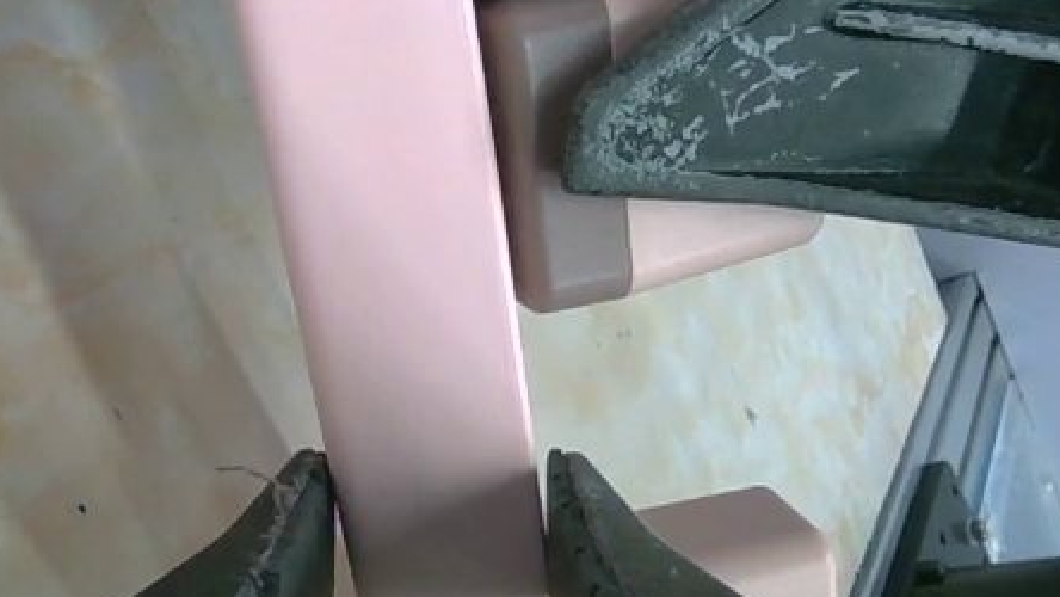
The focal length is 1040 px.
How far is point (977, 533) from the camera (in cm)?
46.9
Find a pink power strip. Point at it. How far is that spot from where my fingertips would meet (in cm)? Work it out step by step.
Where the fingertips would meet: pixel (441, 478), depth ≈ 14.9 cm
Pink power strip: pixel (392, 201), depth ≈ 12.2 cm
Ahead = object depth − fingertip depth = 12.2 − 14.9 = -2.7 cm
Right of the fingertips ≈ -0.6 cm
Down from the fingertips ≈ -3.6 cm
Straight-line distance = √(ahead² + right² + down²) = √((-2.7)² + (-0.6)² + (-3.6)²) = 4.5 cm
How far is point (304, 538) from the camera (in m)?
0.114
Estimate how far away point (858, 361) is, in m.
0.447
